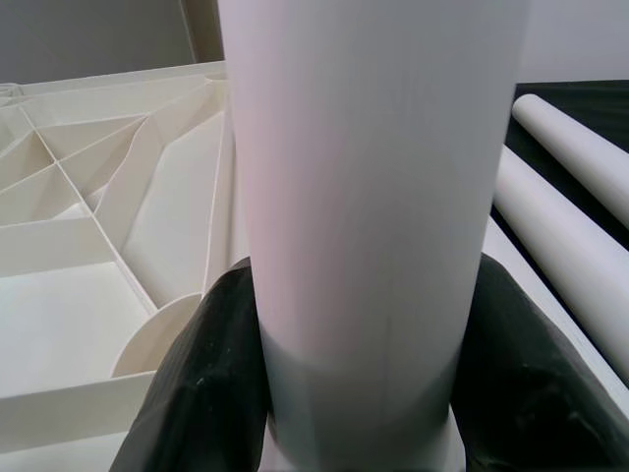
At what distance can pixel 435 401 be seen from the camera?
63mm

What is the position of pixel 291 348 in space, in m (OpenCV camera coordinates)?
(-0.004, 0.018, 0.061)

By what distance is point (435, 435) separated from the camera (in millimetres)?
66

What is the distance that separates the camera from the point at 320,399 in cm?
6.2

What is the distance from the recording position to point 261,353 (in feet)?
0.215

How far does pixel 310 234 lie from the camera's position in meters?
0.053

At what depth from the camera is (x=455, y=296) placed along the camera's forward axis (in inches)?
2.24

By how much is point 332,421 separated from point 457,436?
24 mm

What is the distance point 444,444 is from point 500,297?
2.8 centimetres

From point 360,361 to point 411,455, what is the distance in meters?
0.022

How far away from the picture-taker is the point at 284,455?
0.231 ft

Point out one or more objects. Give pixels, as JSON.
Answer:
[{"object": "white table leg", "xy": [354, 225]}]

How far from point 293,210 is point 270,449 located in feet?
0.151

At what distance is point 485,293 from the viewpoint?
6.2 centimetres

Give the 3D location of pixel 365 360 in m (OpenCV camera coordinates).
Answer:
(0.007, 0.019, 0.057)
